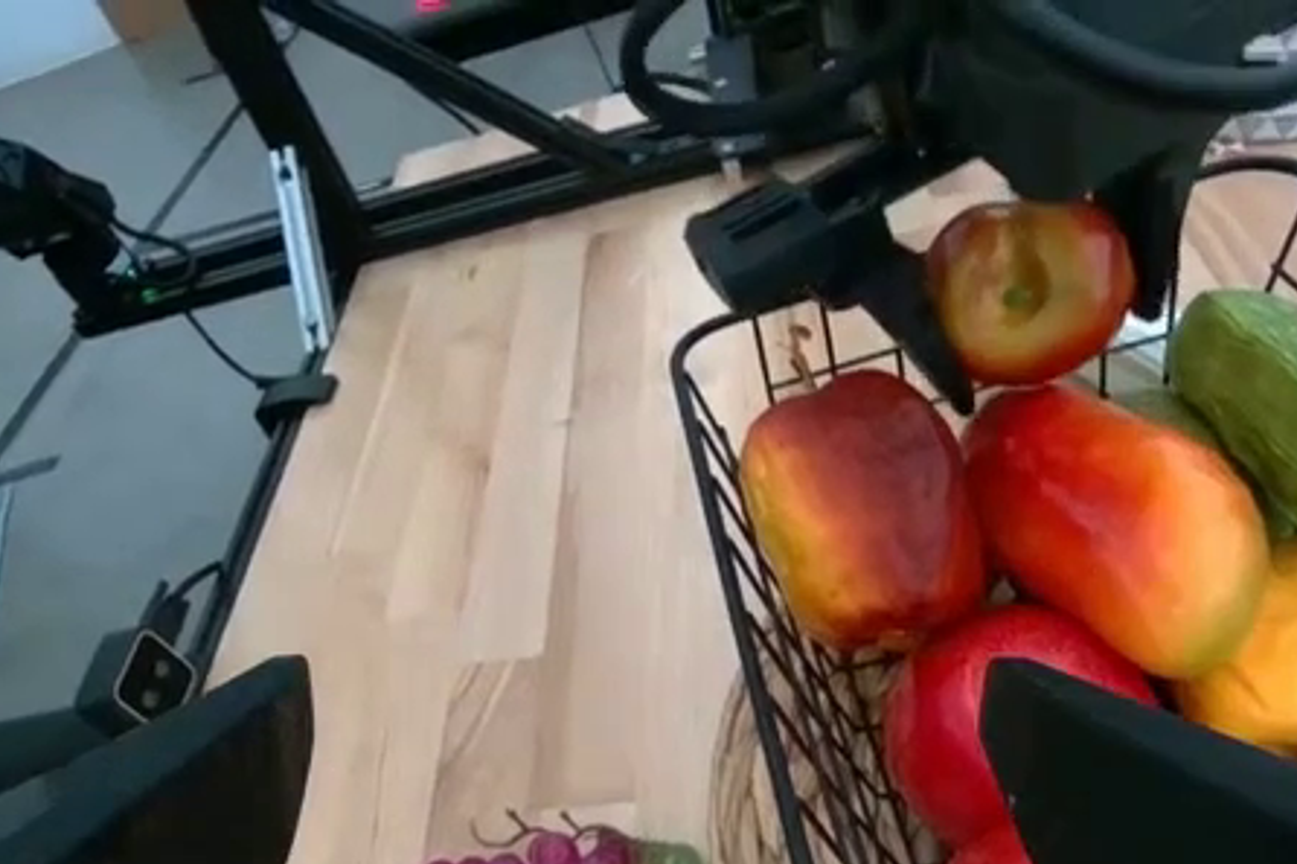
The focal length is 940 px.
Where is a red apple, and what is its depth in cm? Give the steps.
Position in the image: (1028, 260)
Opposite edges: (932, 292), (1132, 292)
Size in the image = 1132 - 932 = 200 px
Real size ≈ 5.8 cm
Depth = focal length · real size / size in the image = 940 · 5.8 / 200 = 27.3 cm
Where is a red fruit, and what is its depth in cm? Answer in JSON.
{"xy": [937, 766], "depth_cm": 26.9}
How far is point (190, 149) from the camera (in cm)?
368.5
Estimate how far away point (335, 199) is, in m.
0.730
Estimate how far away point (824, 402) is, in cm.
29.0
